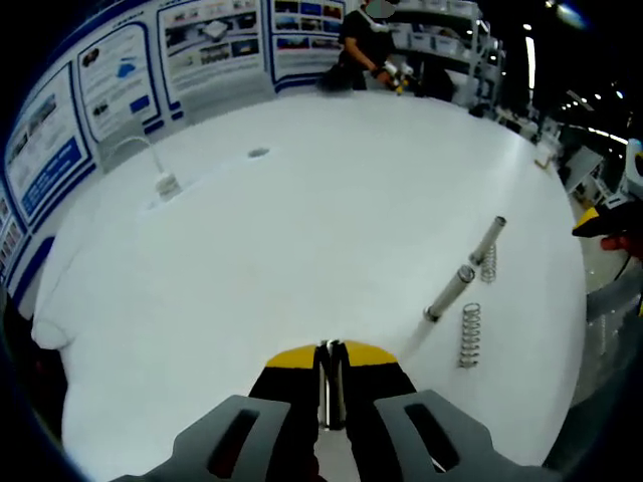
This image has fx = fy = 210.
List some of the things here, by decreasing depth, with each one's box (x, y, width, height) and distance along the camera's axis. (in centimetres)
1. metal spring: [481, 244, 16, 40], 17.6 cm
2. metal cylinder: [469, 216, 37, 50], 15.1 cm
3. metal spring: [459, 303, 22, 66], 14.6 cm
4. metal cylinder: [424, 265, 51, 57], 10.6 cm

